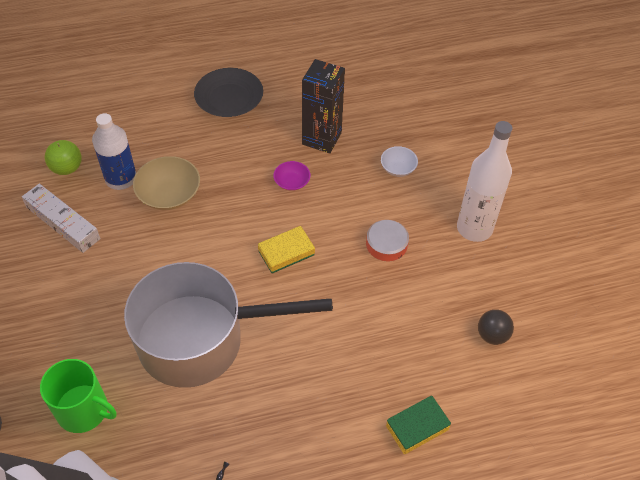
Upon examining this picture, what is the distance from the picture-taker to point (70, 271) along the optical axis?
5.311ft

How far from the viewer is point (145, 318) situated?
5.077 ft

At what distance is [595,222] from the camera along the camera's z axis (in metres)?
1.707

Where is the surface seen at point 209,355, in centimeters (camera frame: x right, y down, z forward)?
(-19.0, 19.9, 140.5)

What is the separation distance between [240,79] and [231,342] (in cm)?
73.3

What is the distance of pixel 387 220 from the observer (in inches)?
65.30

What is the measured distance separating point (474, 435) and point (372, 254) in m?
0.411

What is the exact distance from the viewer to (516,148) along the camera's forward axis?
182.2 cm

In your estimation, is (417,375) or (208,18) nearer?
(417,375)

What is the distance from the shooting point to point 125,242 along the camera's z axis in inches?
65.39

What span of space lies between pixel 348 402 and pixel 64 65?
3.568 ft

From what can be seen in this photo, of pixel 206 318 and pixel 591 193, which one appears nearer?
pixel 206 318

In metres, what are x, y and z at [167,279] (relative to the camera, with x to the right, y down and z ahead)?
(-0.285, 0.074, 1.523)

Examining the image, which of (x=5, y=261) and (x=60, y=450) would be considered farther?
(x=5, y=261)

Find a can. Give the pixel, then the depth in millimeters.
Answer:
[387,240], 1630 millimeters

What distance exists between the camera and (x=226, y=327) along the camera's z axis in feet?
5.075

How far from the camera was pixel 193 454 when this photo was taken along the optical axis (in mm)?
1408

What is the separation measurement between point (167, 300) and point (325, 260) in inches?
12.67

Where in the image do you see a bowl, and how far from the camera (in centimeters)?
(166, 182), 174.7 centimeters
